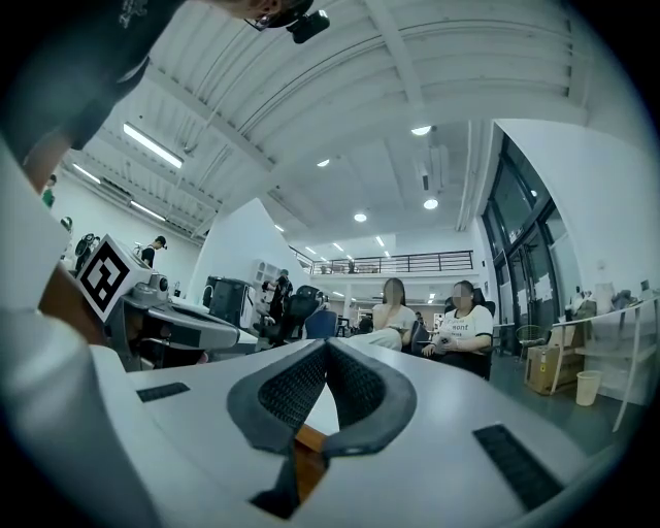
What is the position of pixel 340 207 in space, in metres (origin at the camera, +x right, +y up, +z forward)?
(0.496, 2.382, 6.750)

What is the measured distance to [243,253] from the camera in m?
3.565

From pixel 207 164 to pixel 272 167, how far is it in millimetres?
1222

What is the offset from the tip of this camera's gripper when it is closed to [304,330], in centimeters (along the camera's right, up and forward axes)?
(-30.6, -82.1, 170.0)

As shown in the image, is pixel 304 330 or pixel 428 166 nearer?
pixel 304 330

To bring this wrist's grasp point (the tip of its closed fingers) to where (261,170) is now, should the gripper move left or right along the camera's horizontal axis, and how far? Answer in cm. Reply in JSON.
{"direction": "left", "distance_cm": 94.2}

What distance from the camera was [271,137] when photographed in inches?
58.92

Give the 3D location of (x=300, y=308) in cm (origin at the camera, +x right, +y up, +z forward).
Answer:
(-34.5, -57.3, 175.4)

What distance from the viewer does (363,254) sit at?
7556 mm

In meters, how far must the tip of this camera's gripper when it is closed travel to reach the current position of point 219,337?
0.117

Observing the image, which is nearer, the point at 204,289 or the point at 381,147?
the point at 204,289

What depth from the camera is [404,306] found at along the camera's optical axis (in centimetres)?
127.4

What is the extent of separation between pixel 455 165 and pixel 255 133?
518.2cm

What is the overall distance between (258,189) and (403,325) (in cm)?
256.3

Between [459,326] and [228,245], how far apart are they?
4018 millimetres

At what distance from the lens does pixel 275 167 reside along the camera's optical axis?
1.795 meters

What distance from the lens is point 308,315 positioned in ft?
6.048

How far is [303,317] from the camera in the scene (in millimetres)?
1814

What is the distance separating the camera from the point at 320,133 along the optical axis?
139.4 cm

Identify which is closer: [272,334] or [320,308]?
[272,334]

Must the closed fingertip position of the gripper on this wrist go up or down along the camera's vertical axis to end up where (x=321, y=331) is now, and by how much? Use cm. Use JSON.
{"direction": "down", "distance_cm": 75.1}

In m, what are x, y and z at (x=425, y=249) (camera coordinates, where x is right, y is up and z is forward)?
(3.894, 0.461, 5.689)

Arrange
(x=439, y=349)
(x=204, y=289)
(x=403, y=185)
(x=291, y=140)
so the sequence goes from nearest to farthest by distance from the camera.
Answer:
(x=439, y=349), (x=291, y=140), (x=204, y=289), (x=403, y=185)

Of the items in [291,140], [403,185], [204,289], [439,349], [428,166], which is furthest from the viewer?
[403,185]

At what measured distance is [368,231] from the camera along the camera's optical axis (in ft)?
23.032

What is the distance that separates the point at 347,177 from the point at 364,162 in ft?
2.962

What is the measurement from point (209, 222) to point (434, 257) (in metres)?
7.465
